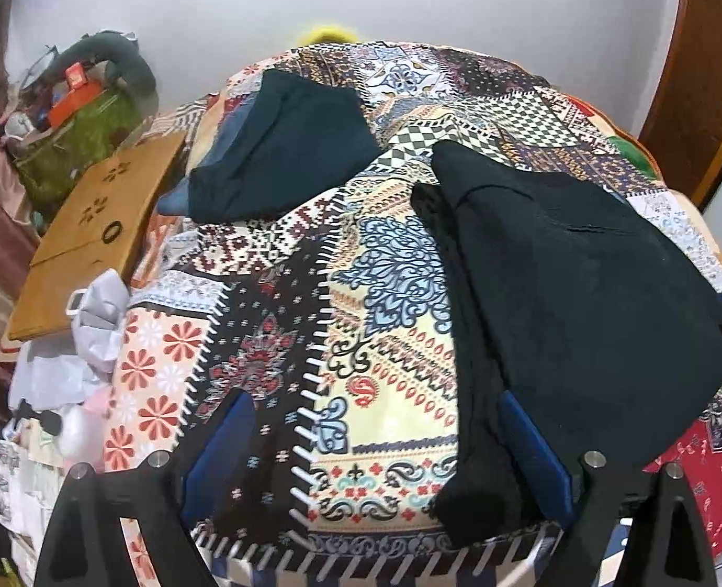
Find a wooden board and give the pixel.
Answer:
(96,224)

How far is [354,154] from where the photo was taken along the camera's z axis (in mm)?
375

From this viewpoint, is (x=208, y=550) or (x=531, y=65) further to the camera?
(x=531, y=65)

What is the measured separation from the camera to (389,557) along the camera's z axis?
0.09m

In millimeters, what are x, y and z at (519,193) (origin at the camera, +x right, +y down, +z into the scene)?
(91, -59, 164)

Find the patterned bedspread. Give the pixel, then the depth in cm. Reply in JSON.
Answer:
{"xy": [373, 302], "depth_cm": 17.6}

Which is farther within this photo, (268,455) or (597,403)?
(268,455)

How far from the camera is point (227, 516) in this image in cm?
12.1

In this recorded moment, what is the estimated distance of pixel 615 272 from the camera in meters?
0.14

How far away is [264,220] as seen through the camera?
37.6 cm

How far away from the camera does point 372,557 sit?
0.296ft

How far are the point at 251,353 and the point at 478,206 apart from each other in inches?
7.49

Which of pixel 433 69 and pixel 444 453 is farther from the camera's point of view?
pixel 433 69

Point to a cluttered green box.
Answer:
(85, 124)

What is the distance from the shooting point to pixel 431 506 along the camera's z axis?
3.87 inches

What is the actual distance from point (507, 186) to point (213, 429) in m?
0.18

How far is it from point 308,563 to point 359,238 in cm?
19.6

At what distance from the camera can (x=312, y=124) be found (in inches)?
17.50

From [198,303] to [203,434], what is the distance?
0.24m

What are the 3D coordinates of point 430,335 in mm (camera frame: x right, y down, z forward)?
(33, 20, 148)
